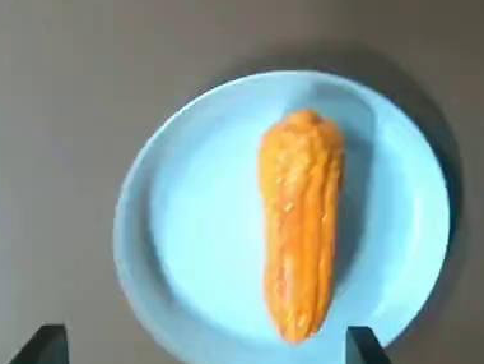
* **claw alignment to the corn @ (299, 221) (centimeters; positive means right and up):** 3.9, 1.3
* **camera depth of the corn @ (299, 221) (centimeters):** 24.6
